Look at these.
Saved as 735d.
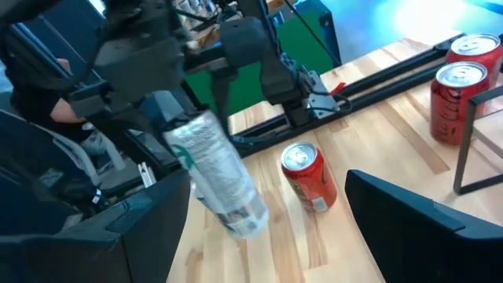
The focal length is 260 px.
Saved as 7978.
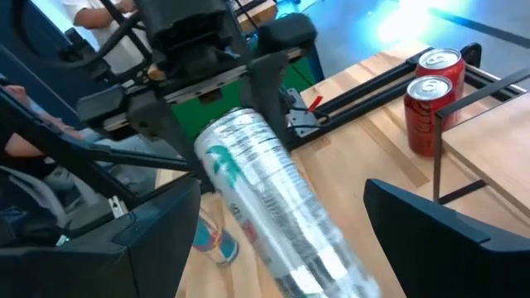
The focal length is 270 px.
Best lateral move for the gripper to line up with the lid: right.
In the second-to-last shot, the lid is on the right.
